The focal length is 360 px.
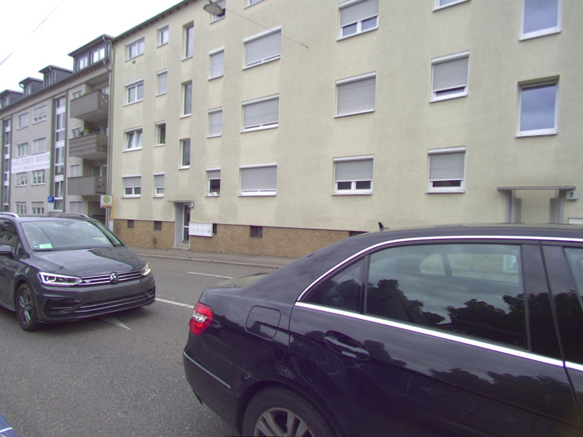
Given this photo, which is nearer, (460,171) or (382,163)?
(460,171)

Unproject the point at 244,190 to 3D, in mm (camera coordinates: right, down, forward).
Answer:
(-2195, -1268, 16851)

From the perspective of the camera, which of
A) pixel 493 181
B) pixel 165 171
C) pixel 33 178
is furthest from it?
pixel 33 178

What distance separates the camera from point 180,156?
1960 cm

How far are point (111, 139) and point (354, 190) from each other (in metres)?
17.8

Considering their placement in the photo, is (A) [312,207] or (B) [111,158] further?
(B) [111,158]

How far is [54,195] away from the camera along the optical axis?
2916 cm

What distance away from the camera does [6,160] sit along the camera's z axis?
1426 inches

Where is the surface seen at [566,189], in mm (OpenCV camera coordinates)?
(7213, -747, 10192)

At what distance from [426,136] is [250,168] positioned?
758cm

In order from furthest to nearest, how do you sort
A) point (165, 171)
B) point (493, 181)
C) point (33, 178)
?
point (33, 178) → point (165, 171) → point (493, 181)

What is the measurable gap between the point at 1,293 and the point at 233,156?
498 inches

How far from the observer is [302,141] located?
49.1 ft

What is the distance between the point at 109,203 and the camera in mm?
22623

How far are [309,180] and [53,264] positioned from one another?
1098 cm

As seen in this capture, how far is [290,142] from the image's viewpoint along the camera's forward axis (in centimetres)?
1530

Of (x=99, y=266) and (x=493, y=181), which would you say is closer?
(x=99, y=266)

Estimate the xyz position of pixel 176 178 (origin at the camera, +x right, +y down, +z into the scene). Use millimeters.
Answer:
(-6360, -2137, 19561)

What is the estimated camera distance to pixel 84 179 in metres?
23.7

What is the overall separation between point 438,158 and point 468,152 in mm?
891

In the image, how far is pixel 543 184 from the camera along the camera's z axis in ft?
34.5

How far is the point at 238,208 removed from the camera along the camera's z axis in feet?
55.5

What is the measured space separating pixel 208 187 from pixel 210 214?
4.53 ft
